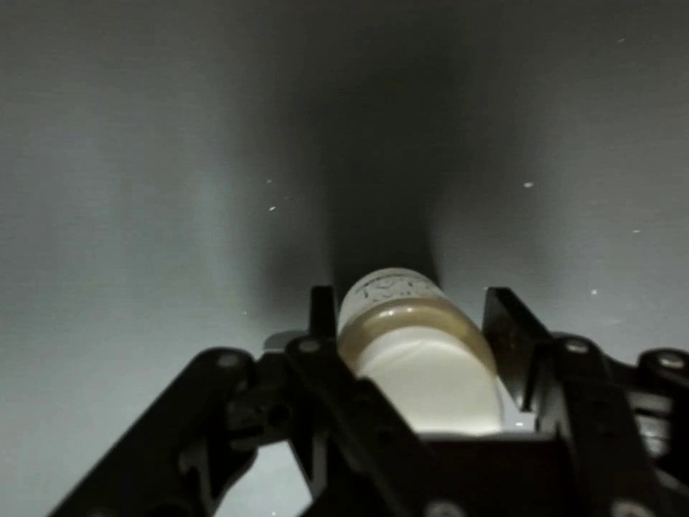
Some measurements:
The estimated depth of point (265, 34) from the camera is 247 millimeters.
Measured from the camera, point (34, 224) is 253 millimeters away.
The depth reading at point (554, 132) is 251 millimeters.
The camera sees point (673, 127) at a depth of 251 millimeters.
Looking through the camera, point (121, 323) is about 257 millimeters away.
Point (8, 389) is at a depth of 259 millimeters.
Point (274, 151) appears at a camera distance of 251 millimeters.
